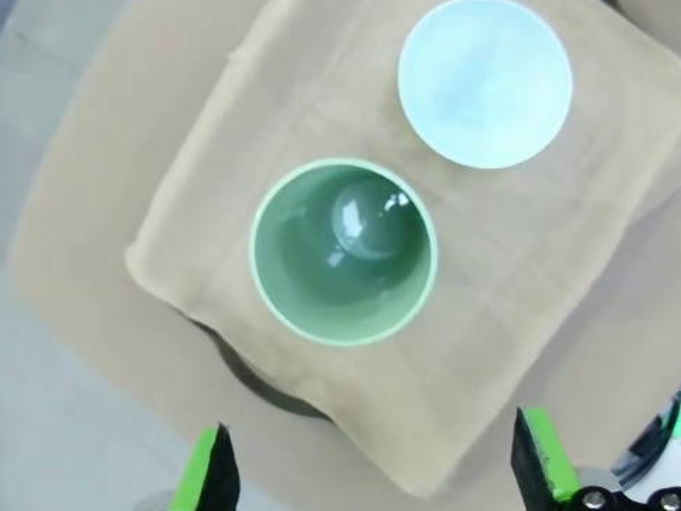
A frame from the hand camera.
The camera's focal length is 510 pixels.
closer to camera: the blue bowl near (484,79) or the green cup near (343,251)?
the blue bowl
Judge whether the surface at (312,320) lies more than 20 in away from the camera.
no
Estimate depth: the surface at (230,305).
16.5 in
